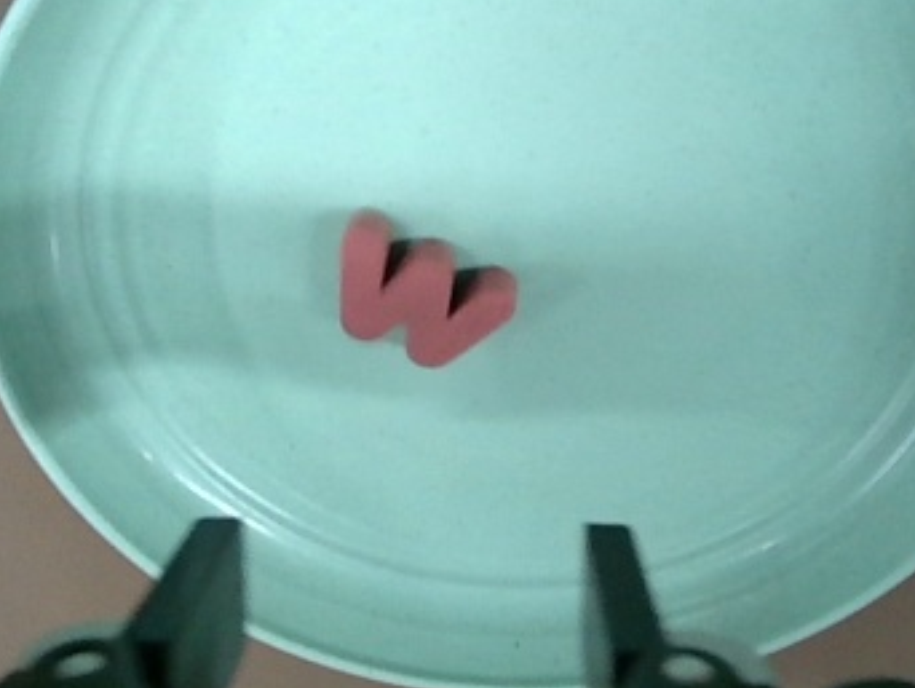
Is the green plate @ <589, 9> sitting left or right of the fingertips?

Easy: right.

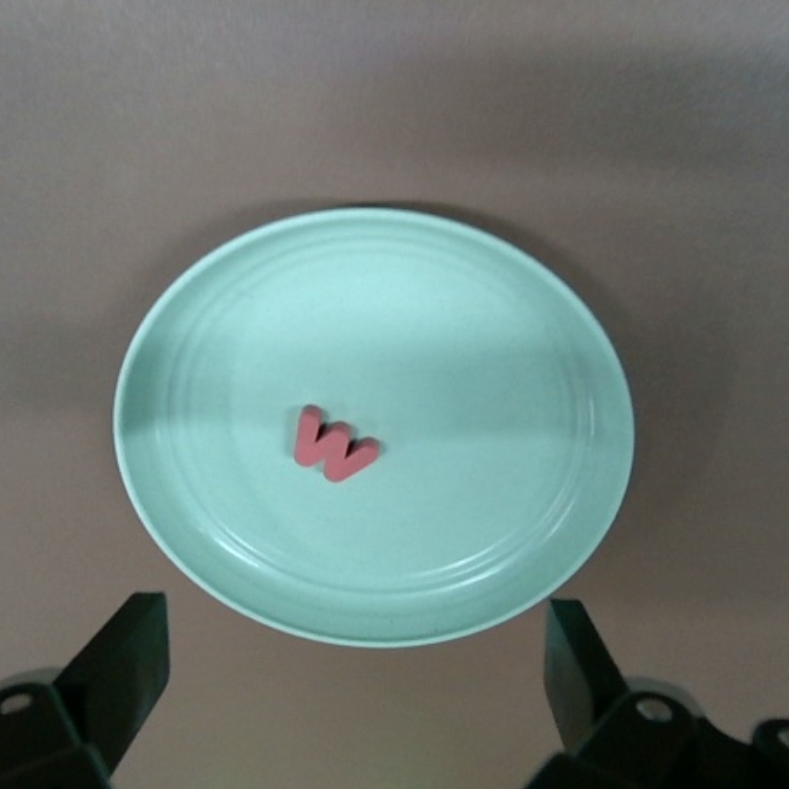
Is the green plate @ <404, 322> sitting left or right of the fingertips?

Easy: right.

